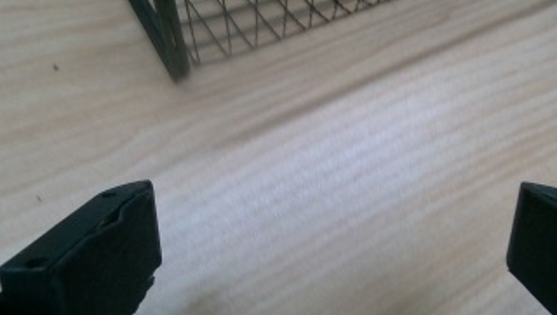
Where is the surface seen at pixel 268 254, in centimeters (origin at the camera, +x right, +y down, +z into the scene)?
(-0.3, 3.1, 12.0)

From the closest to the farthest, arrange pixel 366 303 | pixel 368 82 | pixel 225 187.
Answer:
1. pixel 366 303
2. pixel 225 187
3. pixel 368 82

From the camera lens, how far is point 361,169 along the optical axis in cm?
13.7

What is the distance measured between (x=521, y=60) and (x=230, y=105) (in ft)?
0.437

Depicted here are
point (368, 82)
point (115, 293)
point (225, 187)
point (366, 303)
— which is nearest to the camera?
point (115, 293)

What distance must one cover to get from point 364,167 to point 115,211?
0.090 m

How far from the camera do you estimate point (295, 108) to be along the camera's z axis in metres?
0.152

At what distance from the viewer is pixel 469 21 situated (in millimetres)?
182

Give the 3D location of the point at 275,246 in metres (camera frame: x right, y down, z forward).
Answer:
(-0.001, 0.029, 0.122)

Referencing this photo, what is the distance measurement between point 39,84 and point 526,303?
19.3cm

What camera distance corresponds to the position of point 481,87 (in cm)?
16.0

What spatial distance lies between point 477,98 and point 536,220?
9.4cm

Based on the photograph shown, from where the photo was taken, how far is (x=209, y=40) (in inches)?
6.67

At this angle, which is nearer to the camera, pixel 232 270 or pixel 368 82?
pixel 232 270

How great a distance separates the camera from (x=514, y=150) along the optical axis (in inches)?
5.63

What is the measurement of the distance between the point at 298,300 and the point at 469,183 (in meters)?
0.076

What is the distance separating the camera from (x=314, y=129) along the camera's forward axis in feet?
0.480

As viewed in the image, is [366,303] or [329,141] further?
[329,141]

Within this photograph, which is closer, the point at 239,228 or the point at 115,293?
the point at 115,293

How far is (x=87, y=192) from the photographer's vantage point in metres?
0.131

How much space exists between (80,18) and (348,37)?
121 mm

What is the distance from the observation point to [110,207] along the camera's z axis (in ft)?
0.244

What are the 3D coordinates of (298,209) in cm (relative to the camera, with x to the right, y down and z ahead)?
(0.7, 1.8, 12.9)
